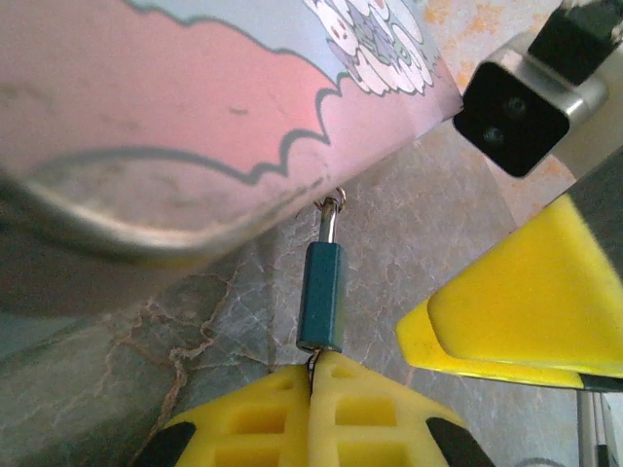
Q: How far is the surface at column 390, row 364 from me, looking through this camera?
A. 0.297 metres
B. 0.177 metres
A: B. 0.177 metres
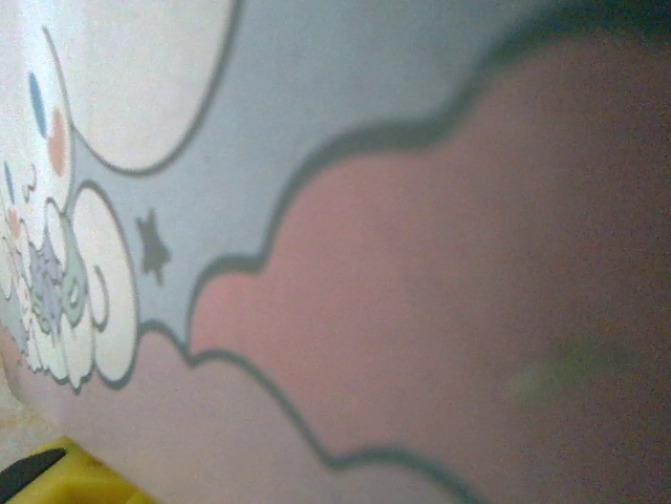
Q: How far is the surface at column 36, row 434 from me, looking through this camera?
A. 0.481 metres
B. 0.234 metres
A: A. 0.481 metres
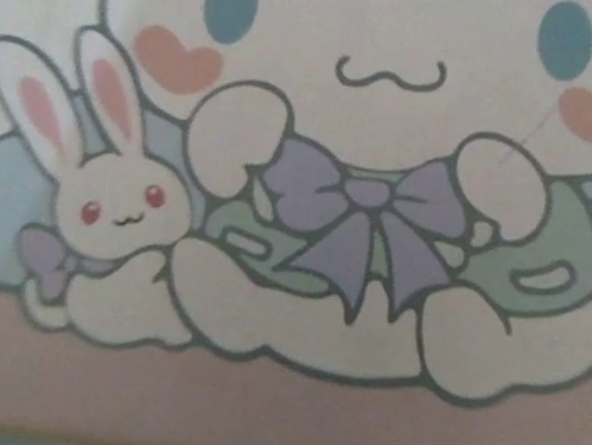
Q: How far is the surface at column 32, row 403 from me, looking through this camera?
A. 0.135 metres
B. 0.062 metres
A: B. 0.062 metres
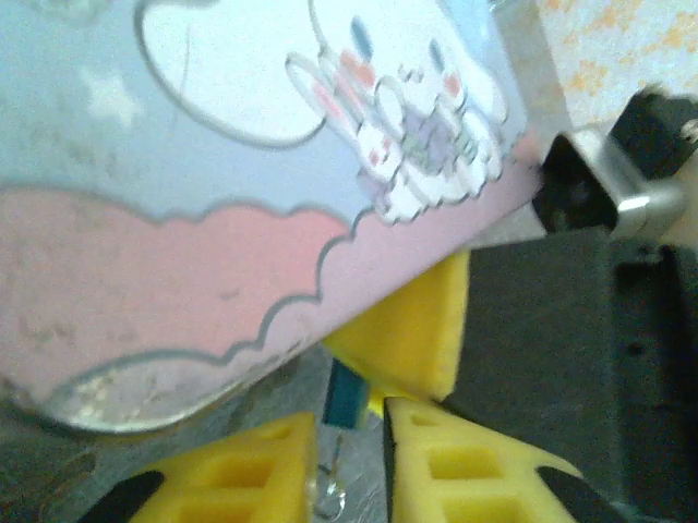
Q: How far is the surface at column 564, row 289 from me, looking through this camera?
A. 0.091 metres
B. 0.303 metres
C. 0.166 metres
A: A. 0.091 metres
